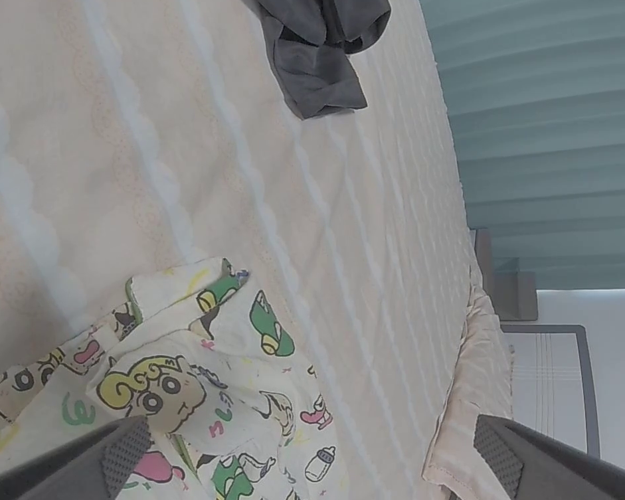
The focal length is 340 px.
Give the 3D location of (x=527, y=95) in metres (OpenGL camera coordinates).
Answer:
(0.848, 0.616, -1.165)

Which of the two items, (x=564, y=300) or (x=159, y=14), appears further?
(x=564, y=300)

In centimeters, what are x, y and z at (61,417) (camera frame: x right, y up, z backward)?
(-11.2, -7.4, -12.2)

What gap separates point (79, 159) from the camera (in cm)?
15.0

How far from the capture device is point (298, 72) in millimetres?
297

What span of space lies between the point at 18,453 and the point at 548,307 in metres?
1.822

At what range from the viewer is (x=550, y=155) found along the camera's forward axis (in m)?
1.239

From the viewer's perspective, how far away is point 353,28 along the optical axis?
0.331 meters

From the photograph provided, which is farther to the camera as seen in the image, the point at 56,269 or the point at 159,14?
the point at 159,14

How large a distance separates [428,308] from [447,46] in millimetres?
1119

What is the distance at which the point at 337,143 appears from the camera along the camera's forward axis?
0.377 meters

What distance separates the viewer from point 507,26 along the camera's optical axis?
1.066 metres

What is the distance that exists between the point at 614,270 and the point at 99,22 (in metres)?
1.975

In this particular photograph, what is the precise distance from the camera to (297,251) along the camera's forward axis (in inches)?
11.85

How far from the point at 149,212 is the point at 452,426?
79.8 cm

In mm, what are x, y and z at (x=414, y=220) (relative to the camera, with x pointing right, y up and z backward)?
(183, 55, -608)

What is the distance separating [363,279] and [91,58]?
0.343 m

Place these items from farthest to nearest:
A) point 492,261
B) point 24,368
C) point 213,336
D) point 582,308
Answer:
point 492,261 → point 582,308 → point 213,336 → point 24,368

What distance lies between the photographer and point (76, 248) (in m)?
0.148

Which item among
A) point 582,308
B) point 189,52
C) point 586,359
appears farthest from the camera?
point 582,308

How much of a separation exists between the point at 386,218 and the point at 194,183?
0.332 meters

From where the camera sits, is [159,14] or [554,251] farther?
[554,251]

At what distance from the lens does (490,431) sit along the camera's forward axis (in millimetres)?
82
